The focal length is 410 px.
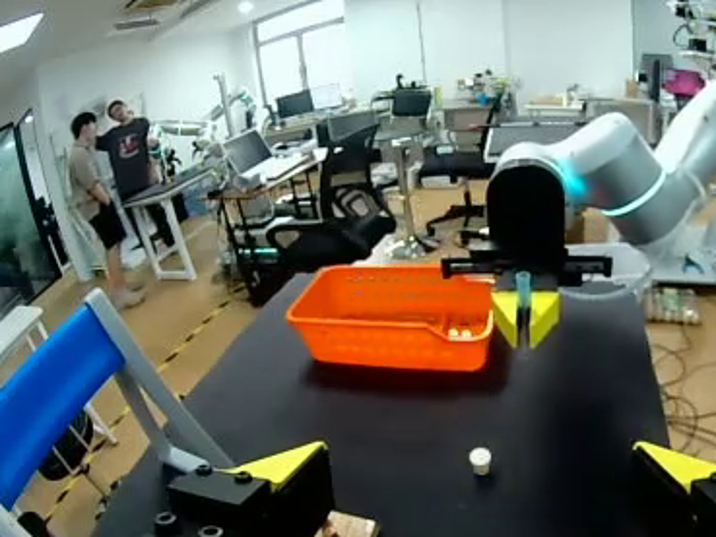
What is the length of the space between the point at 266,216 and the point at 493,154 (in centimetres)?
188.9

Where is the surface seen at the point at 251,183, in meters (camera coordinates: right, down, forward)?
(-0.561, -0.430, 2.038)

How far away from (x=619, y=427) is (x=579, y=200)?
0.274 meters

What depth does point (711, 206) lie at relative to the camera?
246.9 cm

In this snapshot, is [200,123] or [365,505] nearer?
[365,505]

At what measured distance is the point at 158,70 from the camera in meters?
4.550

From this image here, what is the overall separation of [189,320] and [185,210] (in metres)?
2.810

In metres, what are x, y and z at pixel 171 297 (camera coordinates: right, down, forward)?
(-1.475, 0.191, 2.984)

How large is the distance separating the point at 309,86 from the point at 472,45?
101.54 inches

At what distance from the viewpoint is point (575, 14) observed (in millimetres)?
3729

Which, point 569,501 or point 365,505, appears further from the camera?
point 365,505

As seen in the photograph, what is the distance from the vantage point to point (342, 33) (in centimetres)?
529.1

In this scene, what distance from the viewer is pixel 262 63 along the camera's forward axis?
5957 millimetres

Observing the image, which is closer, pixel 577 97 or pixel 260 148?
pixel 260 148

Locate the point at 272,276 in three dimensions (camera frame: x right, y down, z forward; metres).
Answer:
(-0.572, 0.045, 2.708)

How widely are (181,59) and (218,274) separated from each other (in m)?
3.709

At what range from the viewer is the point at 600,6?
3549 mm

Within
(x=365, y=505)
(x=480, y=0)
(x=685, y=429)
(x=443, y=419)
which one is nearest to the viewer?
(x=365, y=505)

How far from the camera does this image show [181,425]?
15.69 inches

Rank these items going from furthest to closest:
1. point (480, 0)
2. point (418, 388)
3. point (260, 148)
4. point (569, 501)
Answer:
point (480, 0)
point (260, 148)
point (418, 388)
point (569, 501)

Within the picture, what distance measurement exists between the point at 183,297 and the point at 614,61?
16.730 ft

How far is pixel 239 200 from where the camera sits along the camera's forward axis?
2.128 meters

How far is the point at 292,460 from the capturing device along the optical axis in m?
0.104
